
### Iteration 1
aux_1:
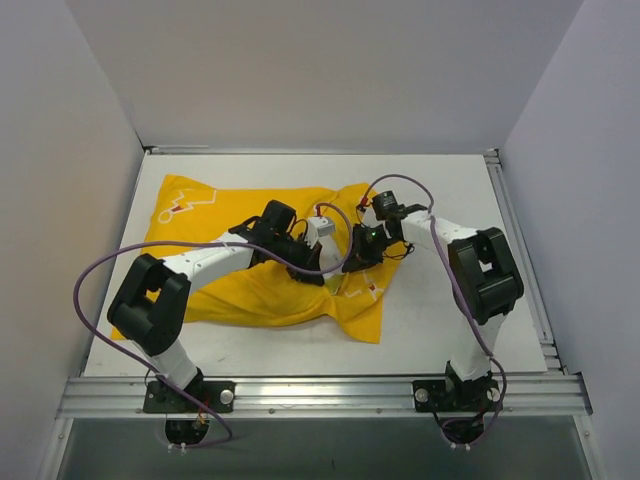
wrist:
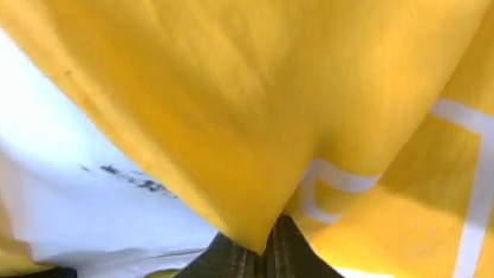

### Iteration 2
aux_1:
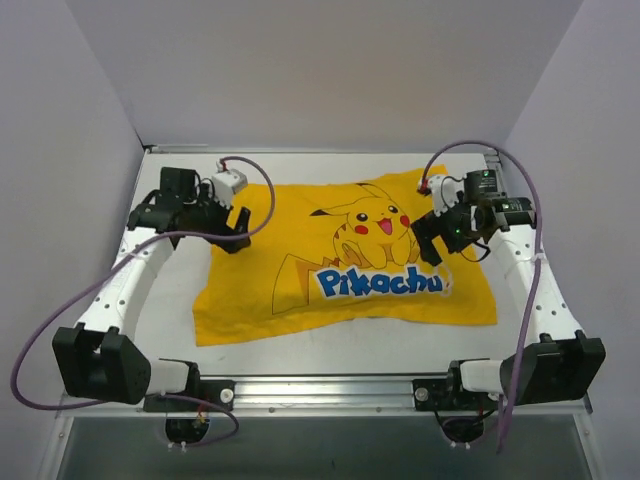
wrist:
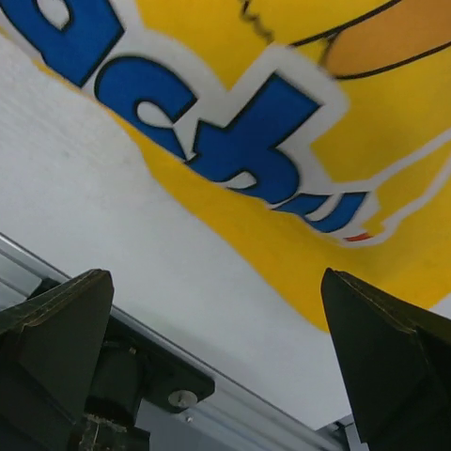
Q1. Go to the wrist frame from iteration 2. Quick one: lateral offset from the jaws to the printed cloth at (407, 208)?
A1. Approximately 12.8 cm to the right.

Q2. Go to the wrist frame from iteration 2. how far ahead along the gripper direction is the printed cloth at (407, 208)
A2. Looks like 8.2 cm.

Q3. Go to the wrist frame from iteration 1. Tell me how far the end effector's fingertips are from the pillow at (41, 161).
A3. It measures 6.5 cm.

